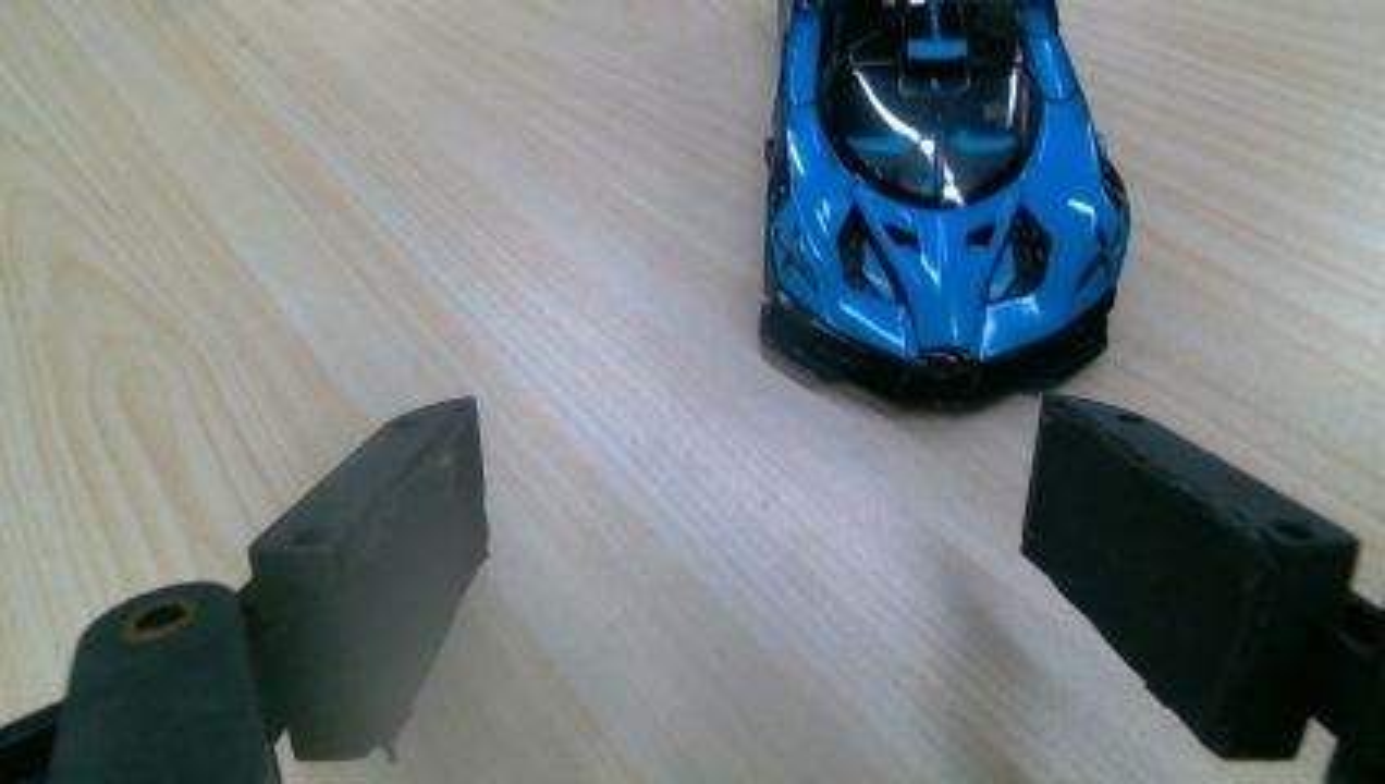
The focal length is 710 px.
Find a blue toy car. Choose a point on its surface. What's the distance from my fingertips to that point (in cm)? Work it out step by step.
Where the fingertips would meet: pixel (747, 432), depth ≈ 11.2 cm
Blue toy car: pixel (948, 220), depth ≈ 13.4 cm
Forward = object depth - fingertip depth = 13.4 - 11.2 = 2.2 cm
Right of the fingertips ≈ 4.0 cm
Down from the fingertips ≈ -3.9 cm
Straight-line distance = √(forward² + right² + down²) = √(2.2² + 4.0² + (-3.9)²) = 6.0 cm
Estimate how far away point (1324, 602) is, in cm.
6.2
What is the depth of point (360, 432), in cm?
15.0
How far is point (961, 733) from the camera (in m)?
0.109
